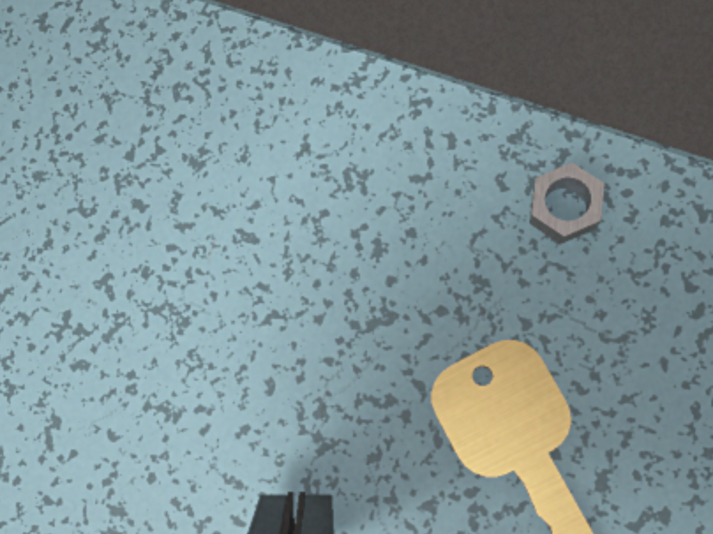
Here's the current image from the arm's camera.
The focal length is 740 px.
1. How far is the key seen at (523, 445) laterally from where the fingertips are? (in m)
Right by 0.043 meters
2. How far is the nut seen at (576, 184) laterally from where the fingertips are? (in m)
Right by 0.055 meters
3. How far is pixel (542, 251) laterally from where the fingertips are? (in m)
Right by 0.049 meters
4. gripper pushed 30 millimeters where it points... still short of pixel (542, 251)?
No
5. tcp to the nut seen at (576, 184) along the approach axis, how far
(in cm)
1.8 centimeters
